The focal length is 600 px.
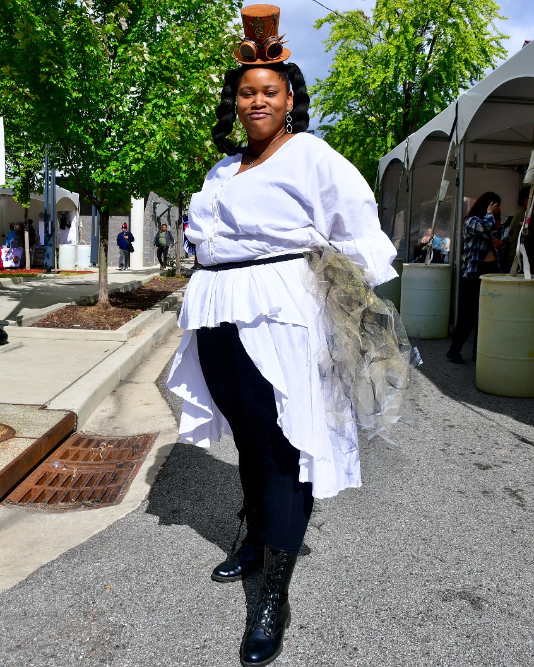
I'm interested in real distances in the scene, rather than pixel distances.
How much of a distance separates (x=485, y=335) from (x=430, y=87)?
14.8 metres

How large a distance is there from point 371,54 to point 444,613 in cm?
1886

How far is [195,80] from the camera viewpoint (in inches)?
353

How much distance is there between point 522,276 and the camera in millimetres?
5387

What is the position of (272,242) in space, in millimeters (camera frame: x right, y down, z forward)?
(17, -295, 1947)

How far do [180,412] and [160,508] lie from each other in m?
1.78

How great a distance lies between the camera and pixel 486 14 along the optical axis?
1748 centimetres

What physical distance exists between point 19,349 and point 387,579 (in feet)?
17.8

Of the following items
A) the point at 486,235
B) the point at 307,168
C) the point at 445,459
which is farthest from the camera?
the point at 486,235

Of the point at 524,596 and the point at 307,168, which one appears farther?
the point at 524,596

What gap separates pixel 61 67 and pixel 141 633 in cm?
757

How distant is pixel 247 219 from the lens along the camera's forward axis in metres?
1.92

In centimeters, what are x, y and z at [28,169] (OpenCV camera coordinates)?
(-765, -525, 1930)

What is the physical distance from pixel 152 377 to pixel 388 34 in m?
15.9

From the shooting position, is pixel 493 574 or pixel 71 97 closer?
pixel 493 574

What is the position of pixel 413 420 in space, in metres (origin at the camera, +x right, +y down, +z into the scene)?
(0.52, 0.31, 2.14)

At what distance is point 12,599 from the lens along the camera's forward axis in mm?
2248

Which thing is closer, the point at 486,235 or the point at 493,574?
the point at 493,574

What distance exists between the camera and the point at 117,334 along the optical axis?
743 cm

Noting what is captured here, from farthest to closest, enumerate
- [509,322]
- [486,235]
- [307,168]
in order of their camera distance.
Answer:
[486,235] > [509,322] > [307,168]

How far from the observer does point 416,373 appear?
2.15 metres

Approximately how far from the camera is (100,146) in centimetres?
872

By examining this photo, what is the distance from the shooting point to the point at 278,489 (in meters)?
1.99
